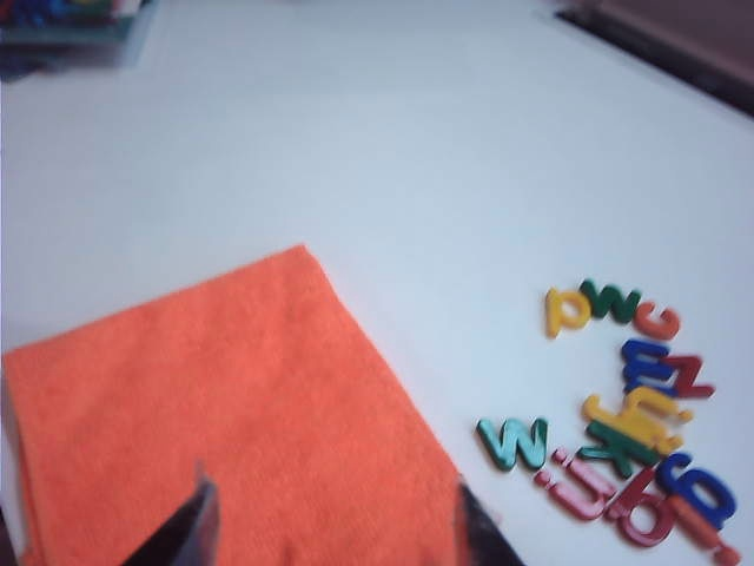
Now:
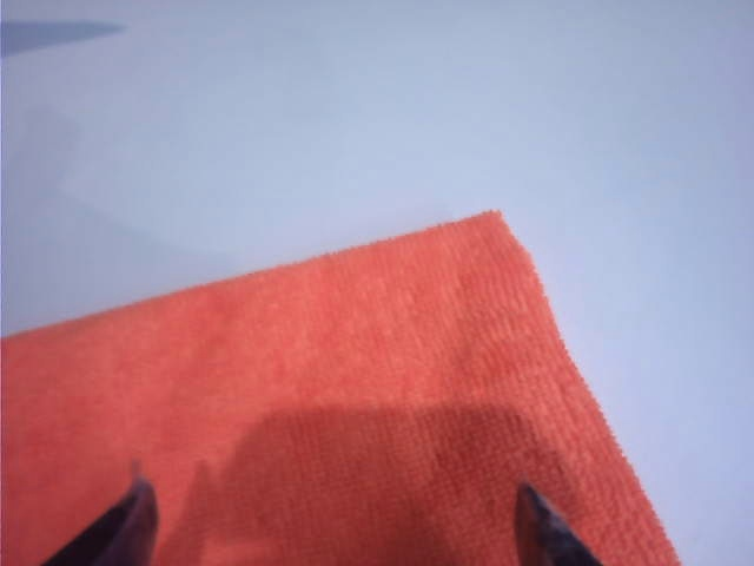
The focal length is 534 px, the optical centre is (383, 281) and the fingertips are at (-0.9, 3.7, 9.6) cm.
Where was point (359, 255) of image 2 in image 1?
[227, 278]
